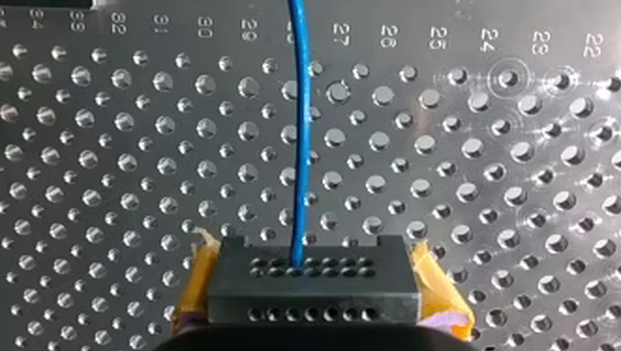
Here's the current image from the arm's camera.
(1) Find the depth of point (601, 346). Measure in metres. Number only.
Solution: 0.262
(2) From this vantage point, how far off is point (282, 91)? Measure in metres. Number only.
Solution: 0.251
(3) Which would the camera see as farther away: point (582, 295) or point (57, 295)?
Solution: point (57, 295)
